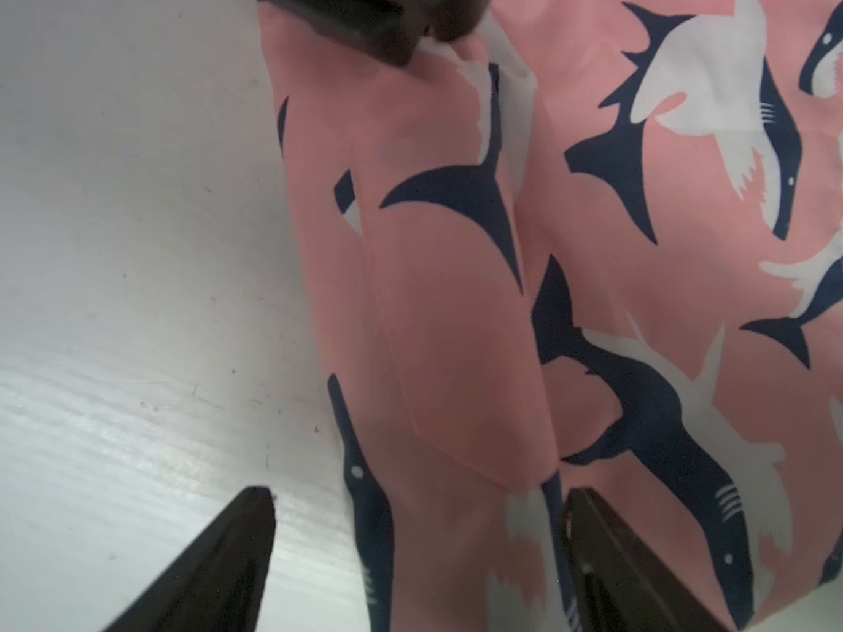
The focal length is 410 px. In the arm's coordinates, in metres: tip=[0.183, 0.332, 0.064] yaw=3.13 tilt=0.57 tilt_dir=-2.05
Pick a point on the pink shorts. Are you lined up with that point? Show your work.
Pink shorts: at (656, 290)
Spot straight below the gripper: (398, 475)
Gap right in the picture ≈ 0.124 m
Gap up in the picture ≈ 0.048 m
Picture right, in the arm's axes = (cos(yaw), sin(yaw)) = (cos(3.13), sin(3.13)) = (-1.000, 0.012)
Picture up, in the arm's axes = (-sin(yaw), cos(yaw)) = (-0.012, -1.000)
Move = gap right × picture right + gap up × picture up = 0.124 × (-1.000, 0.012) + 0.048 × (-0.012, -1.000) = (-0.125, -0.047) m
Target = tip + move = (0.183, 0.332) + (-0.125, -0.047) = (0.058, 0.285) m
Distance to move = √((-0.125)² + (-0.047)²) = 0.134 m
Lined up (within 0.02 m)? 0.134 ≥ 0.02, so no
